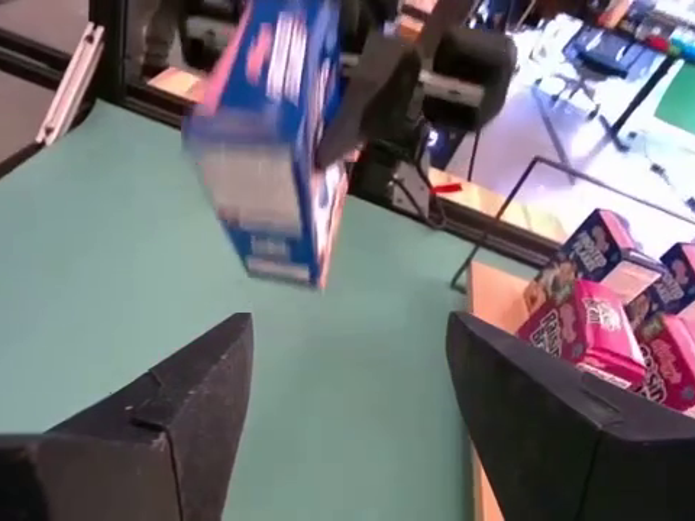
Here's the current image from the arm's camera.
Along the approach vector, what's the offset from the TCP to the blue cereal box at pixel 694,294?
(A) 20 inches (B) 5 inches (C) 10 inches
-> C
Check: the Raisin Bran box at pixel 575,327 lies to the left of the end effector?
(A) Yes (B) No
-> B
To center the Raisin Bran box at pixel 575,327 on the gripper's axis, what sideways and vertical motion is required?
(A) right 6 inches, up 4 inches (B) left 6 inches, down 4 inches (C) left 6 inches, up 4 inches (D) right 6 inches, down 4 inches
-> D
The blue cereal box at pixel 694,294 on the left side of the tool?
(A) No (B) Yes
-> A
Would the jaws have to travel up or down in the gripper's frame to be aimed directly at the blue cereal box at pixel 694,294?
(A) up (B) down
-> B
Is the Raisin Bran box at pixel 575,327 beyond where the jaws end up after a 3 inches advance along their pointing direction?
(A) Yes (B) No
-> A
